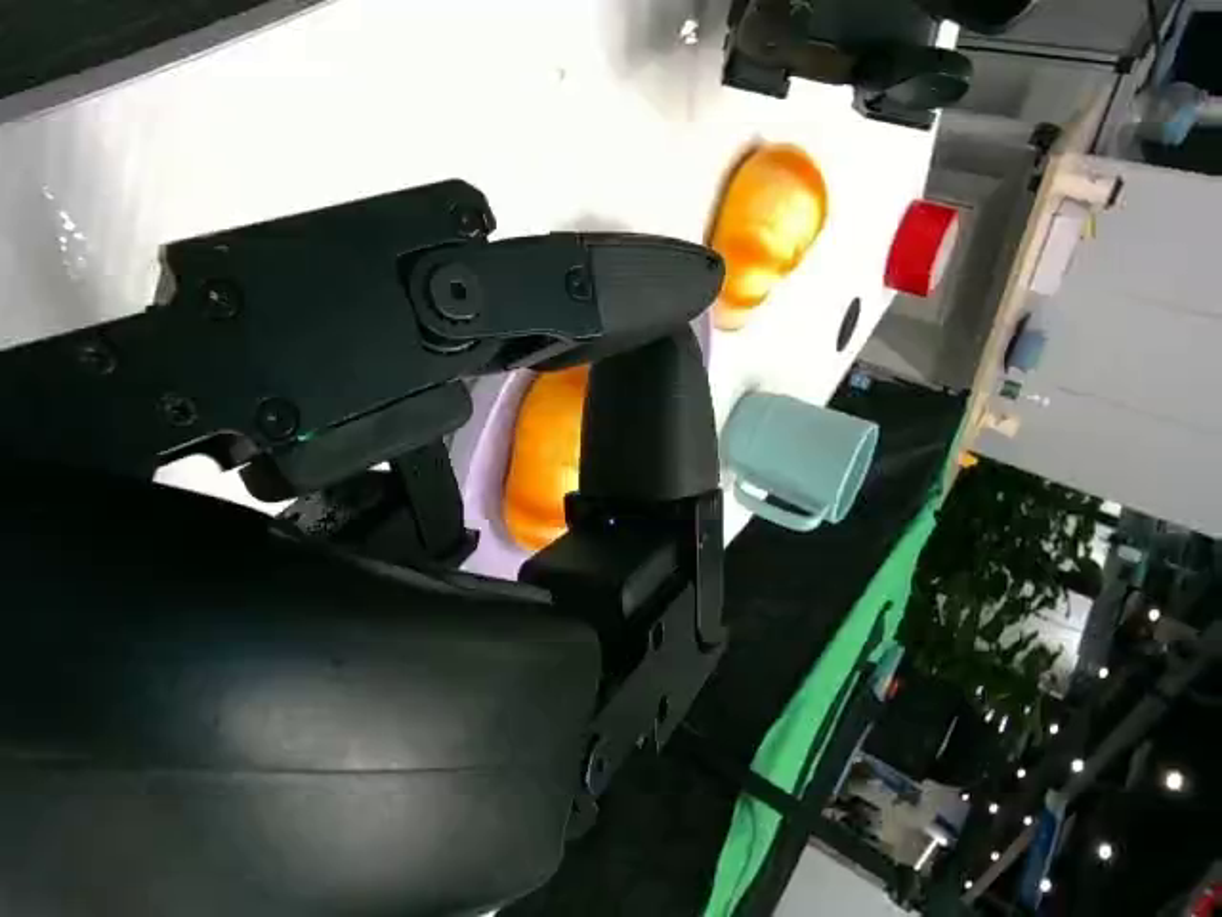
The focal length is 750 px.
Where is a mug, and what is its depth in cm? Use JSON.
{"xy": [799, 453], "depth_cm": 52.4}
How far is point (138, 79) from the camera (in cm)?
15.5
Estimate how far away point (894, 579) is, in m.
1.15
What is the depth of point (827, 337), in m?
0.70
